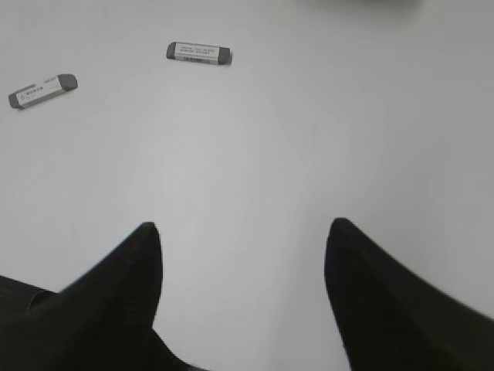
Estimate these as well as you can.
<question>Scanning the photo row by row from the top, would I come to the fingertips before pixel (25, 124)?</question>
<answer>No.</answer>
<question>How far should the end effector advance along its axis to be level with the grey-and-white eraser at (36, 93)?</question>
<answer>About 27.6 cm, forward only.</answer>
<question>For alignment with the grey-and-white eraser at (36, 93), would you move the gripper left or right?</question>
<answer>Left!</answer>
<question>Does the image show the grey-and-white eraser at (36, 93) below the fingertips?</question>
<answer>No.</answer>
